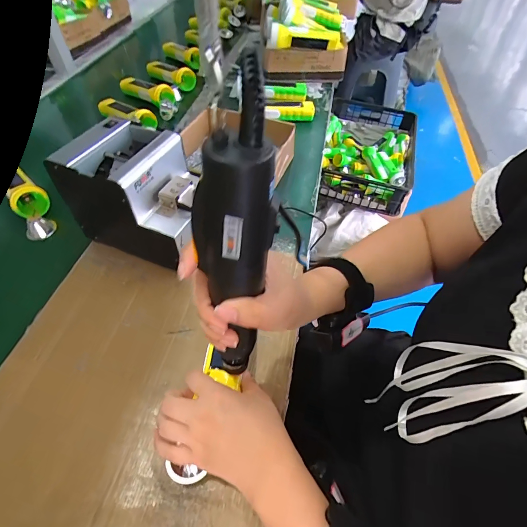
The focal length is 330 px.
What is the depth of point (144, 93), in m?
0.804
